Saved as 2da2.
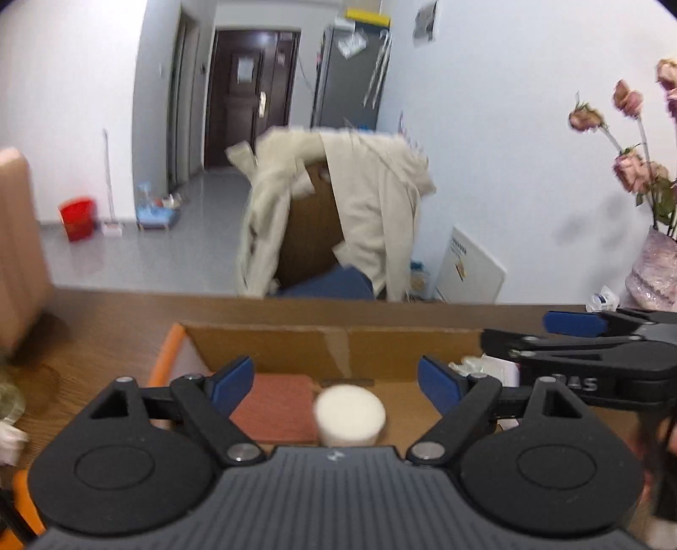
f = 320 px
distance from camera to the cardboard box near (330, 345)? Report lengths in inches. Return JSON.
{"result_in": 11.6}

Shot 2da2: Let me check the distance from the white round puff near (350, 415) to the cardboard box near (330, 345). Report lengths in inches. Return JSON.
{"result_in": 2.8}

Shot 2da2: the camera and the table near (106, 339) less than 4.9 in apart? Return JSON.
{"result": false}

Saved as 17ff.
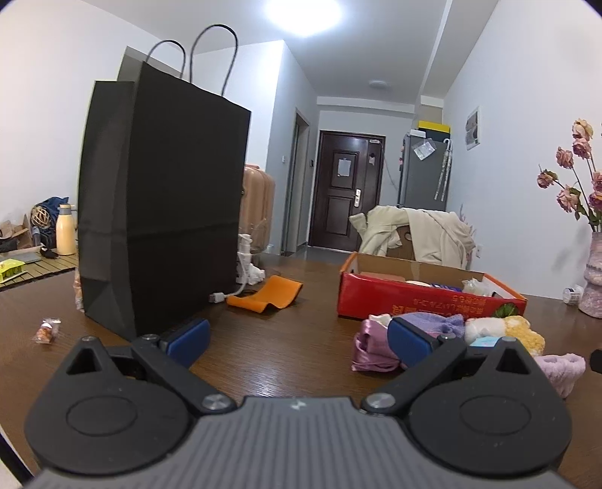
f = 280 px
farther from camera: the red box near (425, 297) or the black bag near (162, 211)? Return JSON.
{"result": "red box"}

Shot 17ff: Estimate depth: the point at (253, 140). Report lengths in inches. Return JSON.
{"result_in": 112.4}

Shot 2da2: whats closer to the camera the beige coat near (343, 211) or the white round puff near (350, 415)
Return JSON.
{"result": "white round puff"}

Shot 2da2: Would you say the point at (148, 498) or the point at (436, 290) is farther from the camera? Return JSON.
{"result": "point at (436, 290)"}

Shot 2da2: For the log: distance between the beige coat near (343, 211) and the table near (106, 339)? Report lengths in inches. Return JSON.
{"result_in": 28.0}

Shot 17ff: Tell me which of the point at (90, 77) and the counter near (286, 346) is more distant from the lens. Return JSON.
{"result": "point at (90, 77)"}

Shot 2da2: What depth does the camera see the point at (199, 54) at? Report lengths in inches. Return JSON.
{"result_in": 112.5}

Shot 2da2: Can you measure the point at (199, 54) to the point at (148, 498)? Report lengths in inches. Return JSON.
{"result_in": 170.4}

